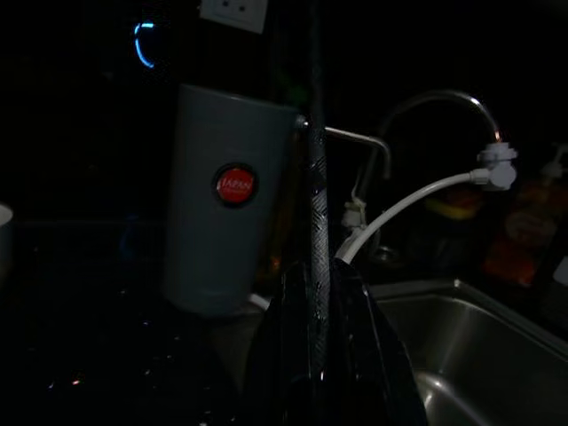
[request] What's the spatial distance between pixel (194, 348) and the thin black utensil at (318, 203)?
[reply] 0.283 meters
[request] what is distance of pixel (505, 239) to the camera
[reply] 0.739 meters
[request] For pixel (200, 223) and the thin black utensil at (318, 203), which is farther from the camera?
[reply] pixel (200, 223)
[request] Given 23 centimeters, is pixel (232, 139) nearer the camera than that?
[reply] nope
